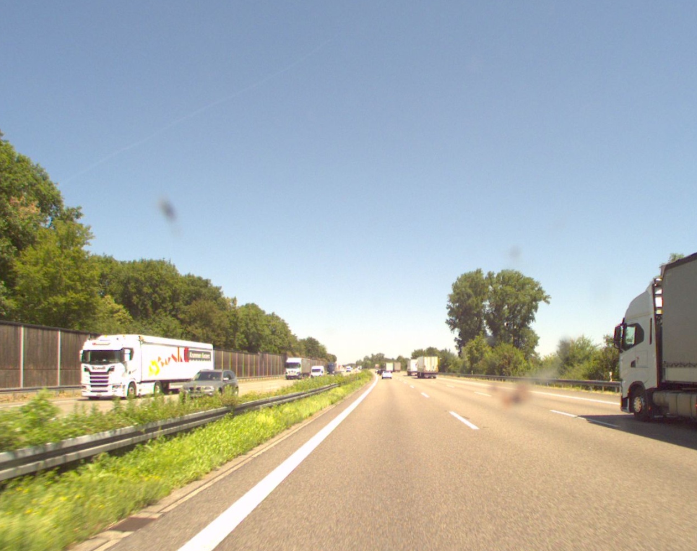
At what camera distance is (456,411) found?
62.9ft

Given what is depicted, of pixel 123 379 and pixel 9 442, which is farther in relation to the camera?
pixel 123 379

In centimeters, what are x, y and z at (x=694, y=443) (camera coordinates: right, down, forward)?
(672, 319, 957)

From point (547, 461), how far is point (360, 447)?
380 centimetres

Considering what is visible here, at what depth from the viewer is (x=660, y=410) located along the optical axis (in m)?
13.4

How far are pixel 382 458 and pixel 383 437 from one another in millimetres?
2997

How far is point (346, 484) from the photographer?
6.88m

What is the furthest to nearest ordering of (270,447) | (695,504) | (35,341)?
(35,341)
(270,447)
(695,504)

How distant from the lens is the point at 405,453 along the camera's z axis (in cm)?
943

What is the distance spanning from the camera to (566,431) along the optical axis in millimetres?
12217

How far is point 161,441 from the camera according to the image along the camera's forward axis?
9823 millimetres

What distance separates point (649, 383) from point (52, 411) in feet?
46.0

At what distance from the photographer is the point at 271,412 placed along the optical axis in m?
15.4

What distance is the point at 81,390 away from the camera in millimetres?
43197

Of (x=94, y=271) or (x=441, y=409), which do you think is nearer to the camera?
(x=441, y=409)

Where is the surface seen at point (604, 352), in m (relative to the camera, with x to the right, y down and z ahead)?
(18.73, 5.51, 37.55)

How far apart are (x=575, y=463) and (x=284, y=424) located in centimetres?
825

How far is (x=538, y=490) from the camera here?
616 centimetres

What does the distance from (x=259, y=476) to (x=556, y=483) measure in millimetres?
4259

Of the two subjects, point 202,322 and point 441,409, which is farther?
point 202,322

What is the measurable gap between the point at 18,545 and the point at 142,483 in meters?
2.26

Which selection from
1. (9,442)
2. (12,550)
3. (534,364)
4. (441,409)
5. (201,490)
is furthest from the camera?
(534,364)

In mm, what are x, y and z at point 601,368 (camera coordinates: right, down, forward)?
(18985, 6821, 38364)
